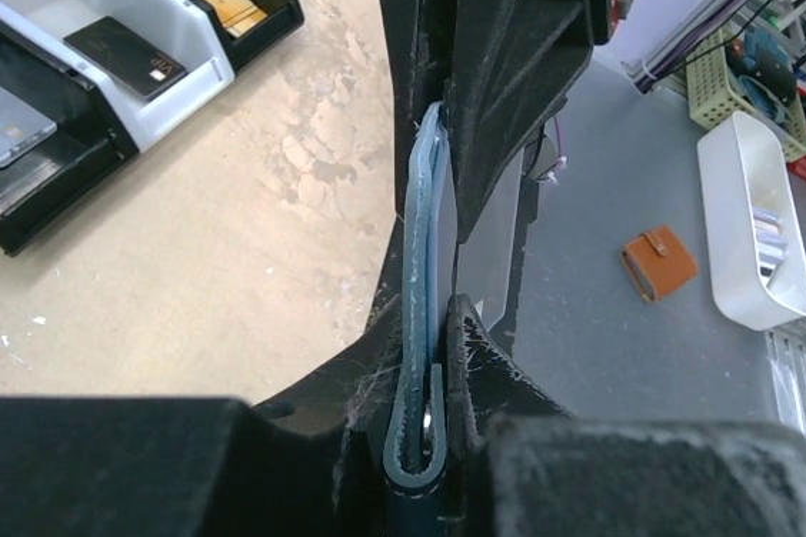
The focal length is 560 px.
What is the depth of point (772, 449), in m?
0.032
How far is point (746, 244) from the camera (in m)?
0.723
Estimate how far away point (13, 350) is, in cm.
37.7
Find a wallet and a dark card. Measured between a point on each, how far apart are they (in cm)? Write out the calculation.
Wallet: at (659, 263), depth ≈ 69.9 cm
Dark card: at (106, 42), depth ≈ 50.7 cm
Difference across the image ≈ 61.7 cm
Depth difference = 69.9 − 50.7 = 19.2 cm
Total distance = √(difference across the image² + depth difference²) = √(61.7² + 19.2²) = 64.6 cm
